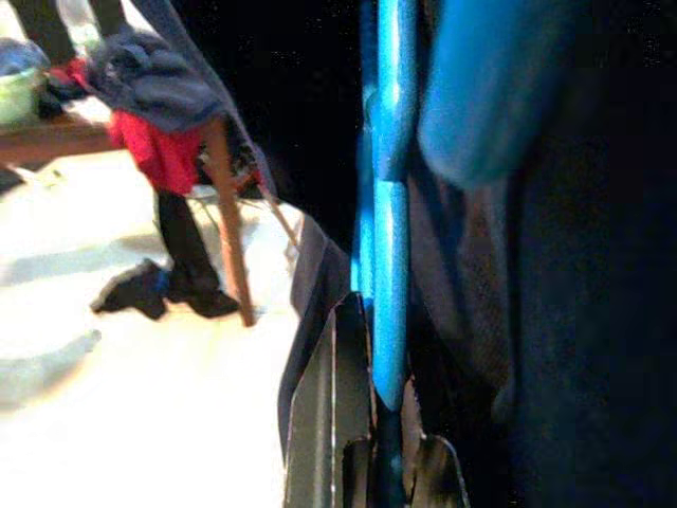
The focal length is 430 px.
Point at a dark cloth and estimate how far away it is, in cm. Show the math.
Pixel: (142, 78)
Endpoints: (102, 46), (197, 125)
Apparent size = sqrt((197 - 102)^2 + (125 - 46)^2) = 124 px
Real size ≈ 25.2 cm
Depth = focal length * real size / apparent size = 430 * 25.2 / 124 = 87.4 cm
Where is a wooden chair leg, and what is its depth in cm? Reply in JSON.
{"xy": [215, 131], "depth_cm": 95.8}
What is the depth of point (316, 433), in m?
0.062
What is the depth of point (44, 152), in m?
0.883
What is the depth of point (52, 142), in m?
0.876
